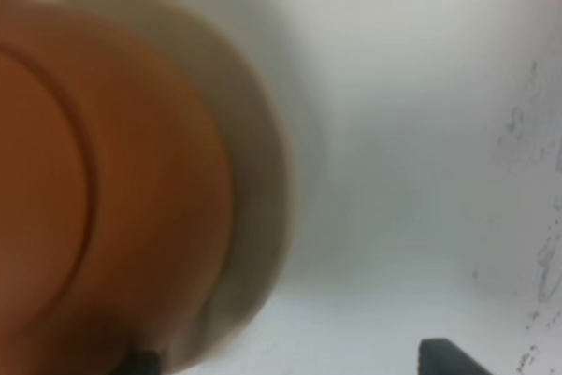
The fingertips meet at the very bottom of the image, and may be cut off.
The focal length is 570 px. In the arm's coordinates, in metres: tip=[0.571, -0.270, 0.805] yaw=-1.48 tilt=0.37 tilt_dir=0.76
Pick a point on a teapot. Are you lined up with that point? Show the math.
Teapot: at (76, 214)
Going straight down, the gripper lands at: (305, 311)
Error right in the picture ≈ -0.032 m
Error up in the picture ≈ 0.033 m
Picture right, in the arm's axes = (cos(yaw), sin(yaw)) = (cos(-1.48), sin(-1.48)) = (0.091, -0.996)
Picture up, in the arm's axes = (-sin(yaw), cos(yaw)) = (0.996, 0.091)
Move = error right × picture right + error up × picture up = -0.032 × (0.091, -0.996) + 0.033 × (0.996, 0.091) = (0.030, 0.035) m
Goal = tip + move = (0.571, -0.270) + (0.030, 0.035) = (0.601, -0.235) m
Distance to move = √(0.030² + 0.035²) = 0.046 m
Lined up (within 0.02 m)? 0.046 ≥ 0.02, so no
